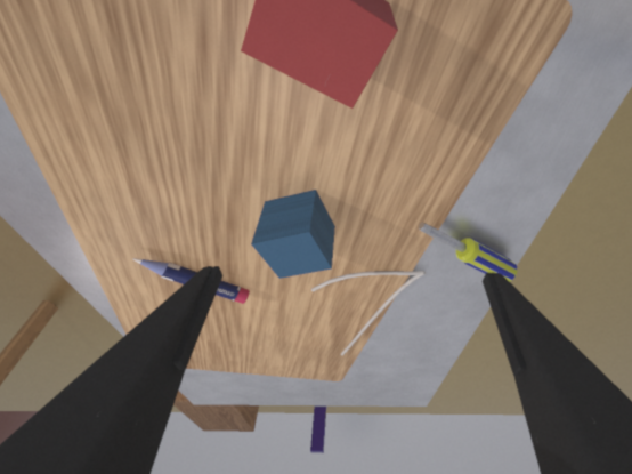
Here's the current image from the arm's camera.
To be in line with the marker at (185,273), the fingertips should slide 20.5 cm to the left.
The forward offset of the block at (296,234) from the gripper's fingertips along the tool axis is 11.5 cm.
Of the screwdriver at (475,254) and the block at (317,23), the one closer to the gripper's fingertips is the block.
